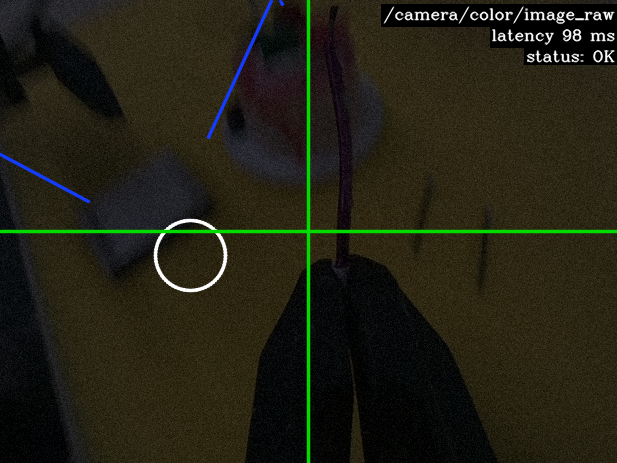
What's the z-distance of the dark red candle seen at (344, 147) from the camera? Approx. 9.7 cm.
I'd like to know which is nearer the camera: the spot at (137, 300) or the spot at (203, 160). The spot at (137, 300).
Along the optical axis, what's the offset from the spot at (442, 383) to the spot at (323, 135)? Approx. 18.4 cm.
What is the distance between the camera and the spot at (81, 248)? Approx. 26.6 cm.
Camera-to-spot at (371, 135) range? Approx. 26.2 cm.
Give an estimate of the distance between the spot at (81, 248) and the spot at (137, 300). Approx. 6.7 cm.
